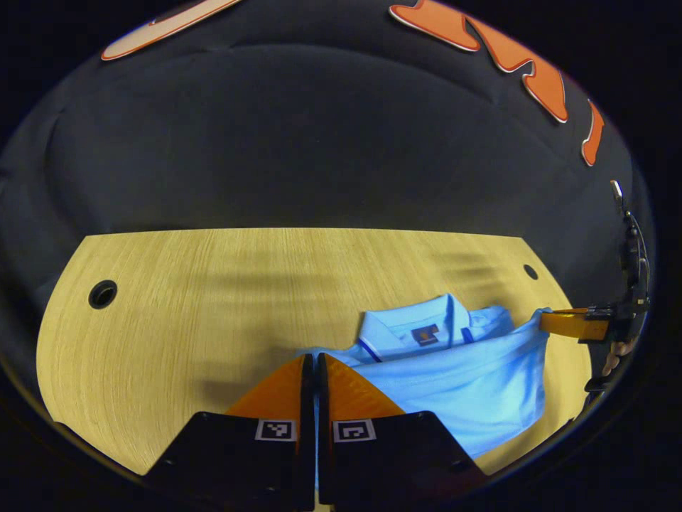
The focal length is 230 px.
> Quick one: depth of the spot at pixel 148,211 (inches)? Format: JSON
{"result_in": 10}
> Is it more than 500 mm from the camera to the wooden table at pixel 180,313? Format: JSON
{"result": false}
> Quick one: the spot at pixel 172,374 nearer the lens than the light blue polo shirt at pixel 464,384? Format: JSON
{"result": true}
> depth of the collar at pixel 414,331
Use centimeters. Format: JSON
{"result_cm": 26}
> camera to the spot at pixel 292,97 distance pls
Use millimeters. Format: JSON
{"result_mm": 177}
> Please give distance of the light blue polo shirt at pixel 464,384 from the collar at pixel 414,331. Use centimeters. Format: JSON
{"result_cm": 11}
